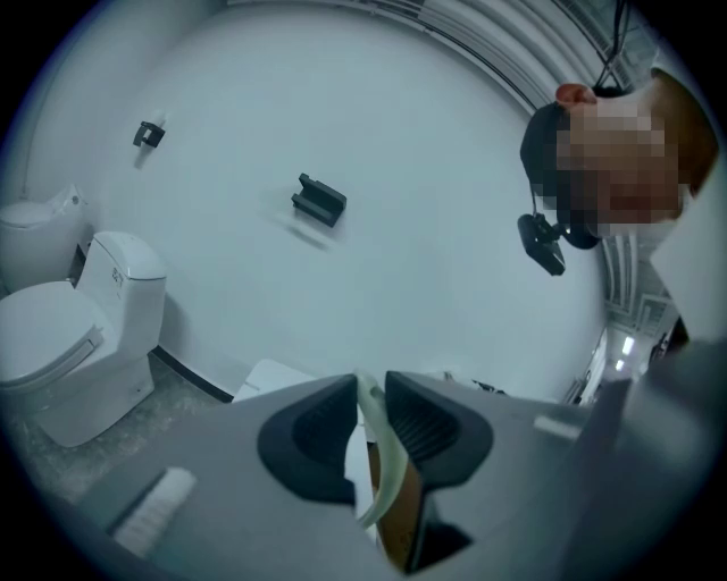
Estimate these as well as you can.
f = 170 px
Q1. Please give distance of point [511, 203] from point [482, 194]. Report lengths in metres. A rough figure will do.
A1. 0.22 m

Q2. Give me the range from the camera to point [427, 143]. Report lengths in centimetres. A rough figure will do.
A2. 58 cm

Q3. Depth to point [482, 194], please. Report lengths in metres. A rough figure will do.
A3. 0.65 m

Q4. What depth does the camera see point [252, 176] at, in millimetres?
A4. 519 mm

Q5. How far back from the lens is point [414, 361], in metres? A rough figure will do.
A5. 0.74 m

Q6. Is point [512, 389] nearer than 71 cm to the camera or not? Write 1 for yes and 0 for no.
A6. 0

